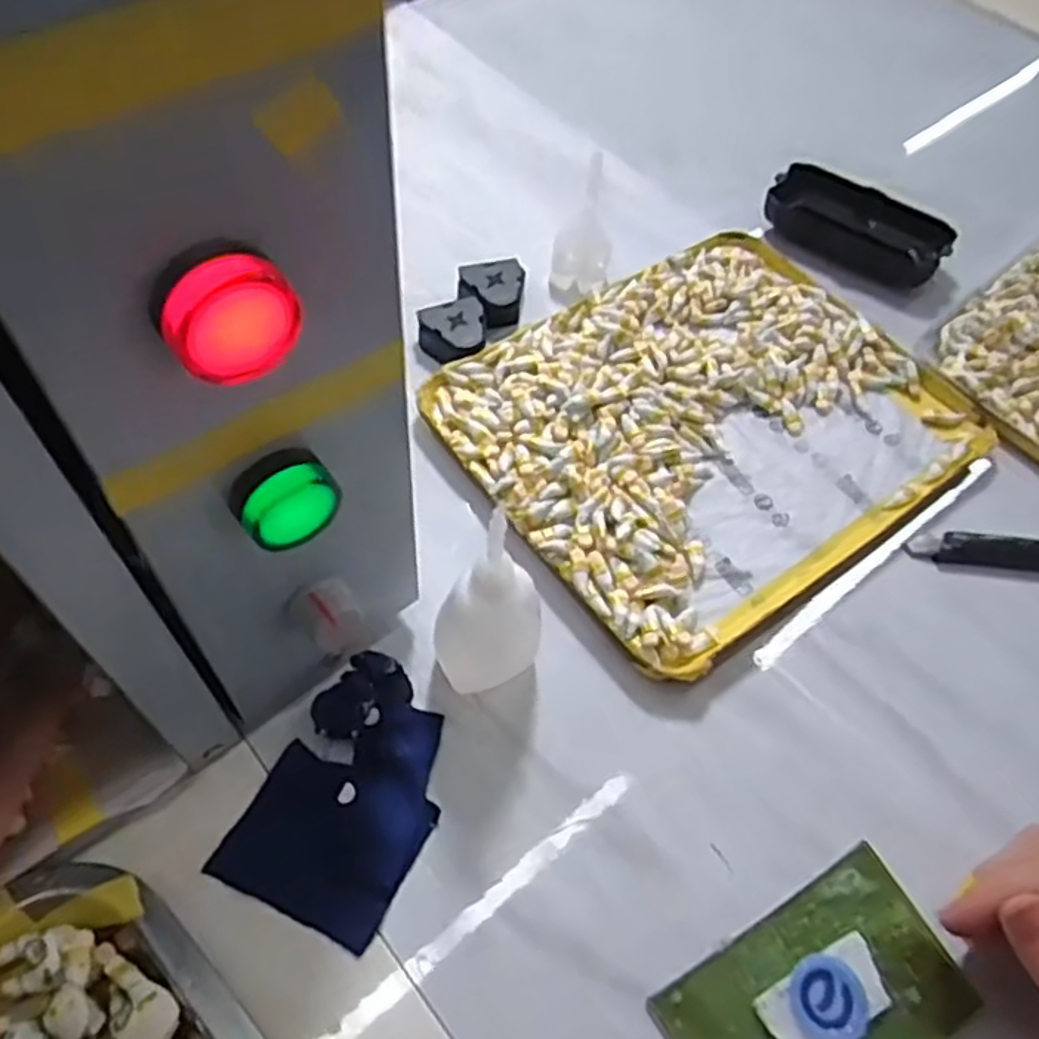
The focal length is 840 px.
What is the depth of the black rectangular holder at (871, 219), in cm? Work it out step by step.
Endpoints: (770, 186), (939, 265)
Real size ~ 11.7 cm
Apparent size = sqrt((939 - 770)**2 + (265 - 186)**2) = 187 px
Depth = focal length * real size / apparent size = 840 * 11.7 / 187 = 52.6 cm
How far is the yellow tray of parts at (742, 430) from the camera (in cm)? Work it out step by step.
Endpoints: (538, 557), (848, 306)
Real size ~ 20.9 cm
Apparent size = sqrt((848 - 538)**2 + (557 - 306)**2) = 399 px
Depth = focal length * real size / apparent size = 840 * 20.9 / 399 = 44.0 cm
